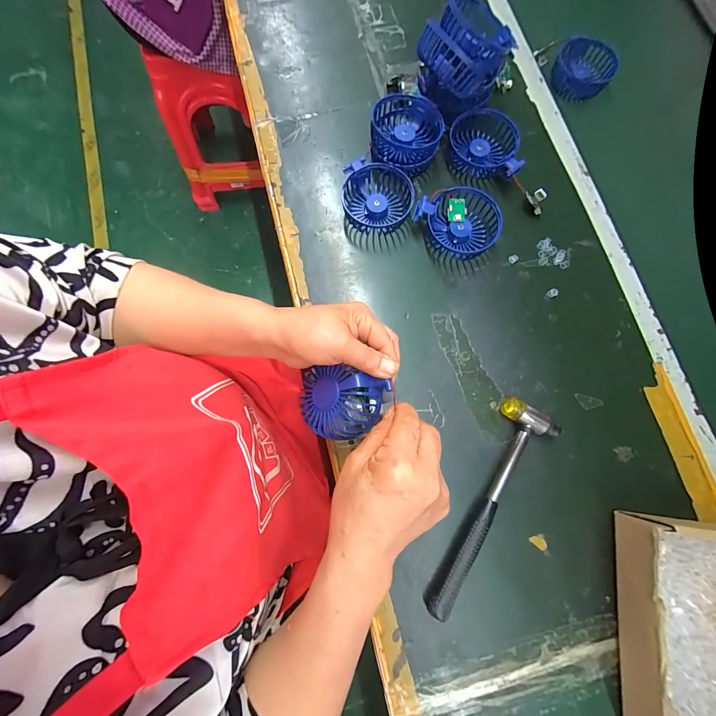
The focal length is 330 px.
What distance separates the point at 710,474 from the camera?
1.197 ft

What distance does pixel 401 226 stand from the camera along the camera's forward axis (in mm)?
425

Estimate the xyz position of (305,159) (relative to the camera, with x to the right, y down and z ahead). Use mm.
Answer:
(-72, -273, 447)

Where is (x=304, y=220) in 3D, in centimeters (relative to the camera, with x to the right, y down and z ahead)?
(-7.1, -18.2, 43.0)

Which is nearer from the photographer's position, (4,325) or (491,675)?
(4,325)

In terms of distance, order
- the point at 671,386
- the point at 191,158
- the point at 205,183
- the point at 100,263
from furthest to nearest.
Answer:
the point at 205,183 > the point at 191,158 > the point at 671,386 > the point at 100,263

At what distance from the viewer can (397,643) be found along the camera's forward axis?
0.328 meters

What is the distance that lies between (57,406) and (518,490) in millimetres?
411

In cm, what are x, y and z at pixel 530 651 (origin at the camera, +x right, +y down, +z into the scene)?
(17.3, 29.4, 32.6)

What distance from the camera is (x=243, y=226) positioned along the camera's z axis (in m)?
1.176

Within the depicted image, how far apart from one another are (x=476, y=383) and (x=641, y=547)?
209 mm

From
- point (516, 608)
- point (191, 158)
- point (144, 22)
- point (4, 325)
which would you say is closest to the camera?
point (4, 325)

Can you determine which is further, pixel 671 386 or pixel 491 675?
pixel 671 386

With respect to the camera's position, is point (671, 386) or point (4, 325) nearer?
point (4, 325)

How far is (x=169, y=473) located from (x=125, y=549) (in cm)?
4.9

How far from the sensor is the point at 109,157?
3.794 feet

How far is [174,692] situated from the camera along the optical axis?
7.90 inches

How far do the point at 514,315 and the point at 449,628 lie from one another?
13.89 inches

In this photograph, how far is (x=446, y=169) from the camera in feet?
1.481

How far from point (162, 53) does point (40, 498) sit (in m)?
0.983

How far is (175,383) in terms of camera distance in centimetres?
28.5

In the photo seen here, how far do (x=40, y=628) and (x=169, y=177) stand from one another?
1371mm

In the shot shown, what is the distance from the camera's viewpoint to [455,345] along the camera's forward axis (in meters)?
0.396
